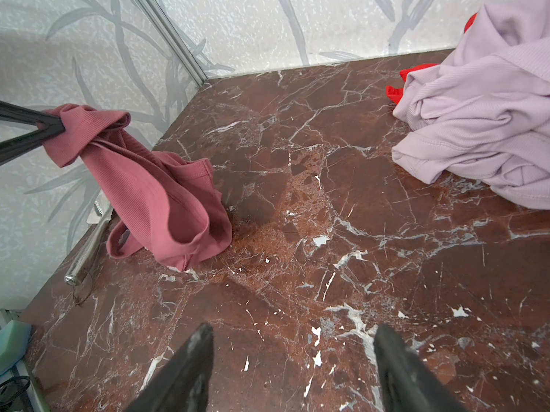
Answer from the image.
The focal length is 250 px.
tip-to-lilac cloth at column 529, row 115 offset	right 19 centimetres / up 5 centimetres / forward 14 centimetres
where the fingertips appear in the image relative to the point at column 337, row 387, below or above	above
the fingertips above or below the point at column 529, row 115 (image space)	below
